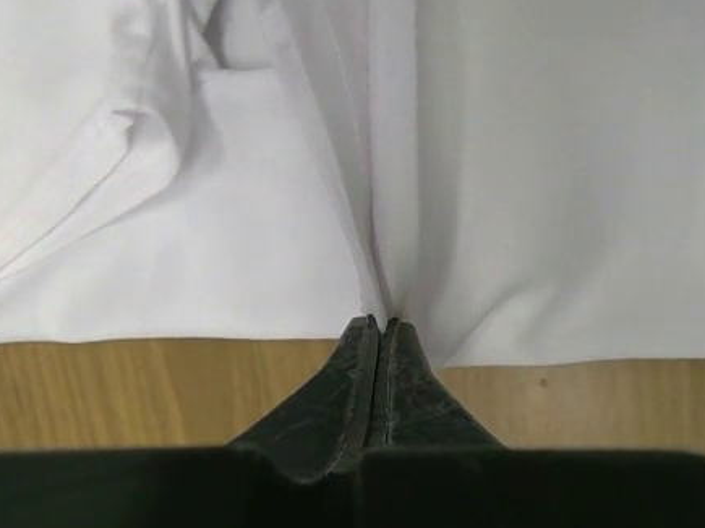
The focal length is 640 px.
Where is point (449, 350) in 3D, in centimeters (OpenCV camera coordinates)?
(3.3, 2.9, 21.0)

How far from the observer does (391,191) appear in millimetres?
197

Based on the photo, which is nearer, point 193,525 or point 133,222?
point 193,525

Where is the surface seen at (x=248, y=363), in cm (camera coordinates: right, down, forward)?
(-4.0, 3.9, 25.0)

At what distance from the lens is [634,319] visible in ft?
0.636

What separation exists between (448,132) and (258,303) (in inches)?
3.70

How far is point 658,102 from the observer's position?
17.5cm

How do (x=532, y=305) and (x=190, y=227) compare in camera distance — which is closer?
(x=532, y=305)

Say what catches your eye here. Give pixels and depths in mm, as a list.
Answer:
- white cloth (616, 107): 178 mm

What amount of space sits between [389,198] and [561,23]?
72 millimetres

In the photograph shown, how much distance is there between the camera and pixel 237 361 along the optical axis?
0.827 ft

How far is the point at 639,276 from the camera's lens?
0.619ft

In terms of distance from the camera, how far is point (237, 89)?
21.0cm

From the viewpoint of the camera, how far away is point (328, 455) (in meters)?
0.073

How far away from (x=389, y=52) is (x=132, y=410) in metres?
0.185

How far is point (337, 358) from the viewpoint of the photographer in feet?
0.378

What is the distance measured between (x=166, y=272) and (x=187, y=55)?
0.080 metres

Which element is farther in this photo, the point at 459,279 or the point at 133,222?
the point at 133,222
